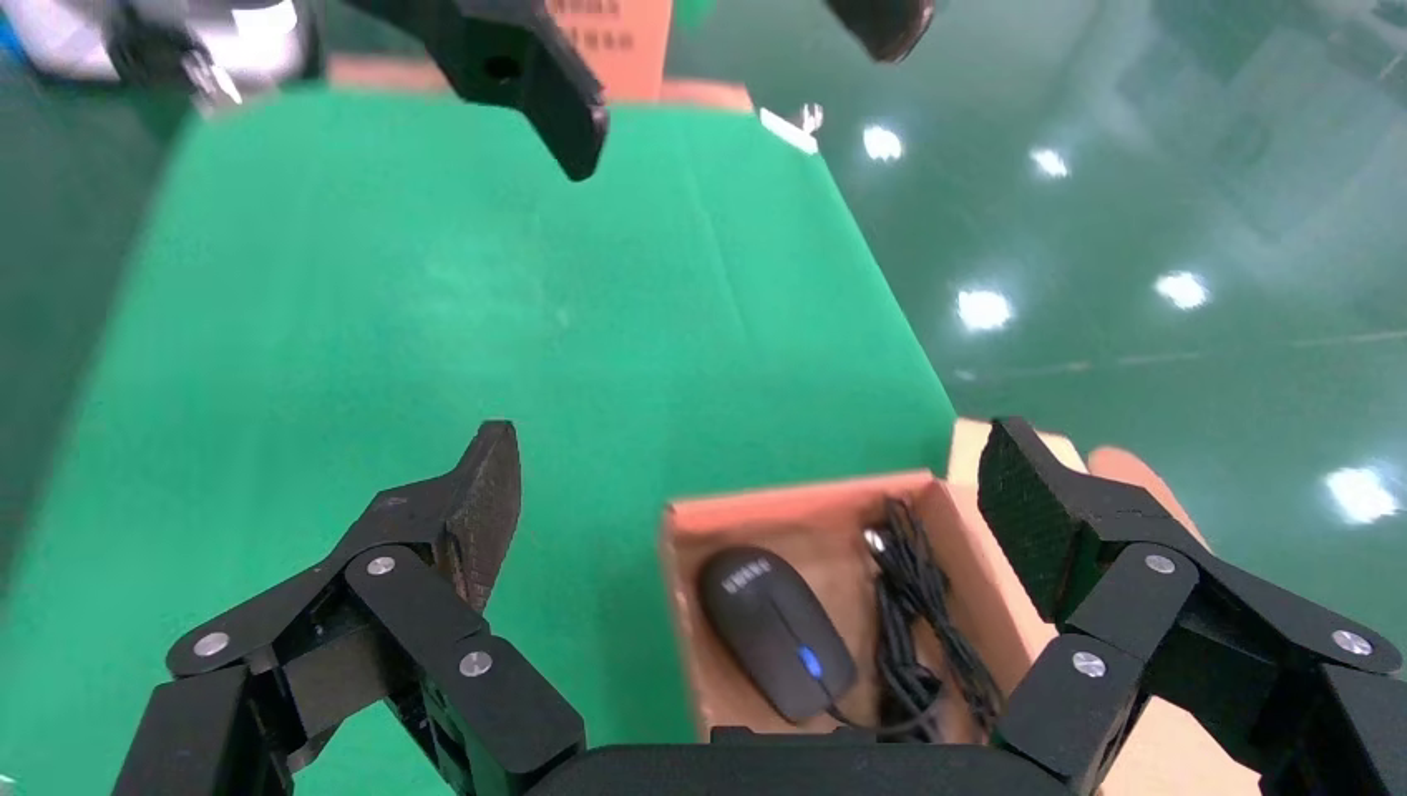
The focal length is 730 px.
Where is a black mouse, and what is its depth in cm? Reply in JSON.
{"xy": [764, 612], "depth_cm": 37.6}
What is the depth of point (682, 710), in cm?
37.8
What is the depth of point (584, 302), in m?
0.56
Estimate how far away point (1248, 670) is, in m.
0.09
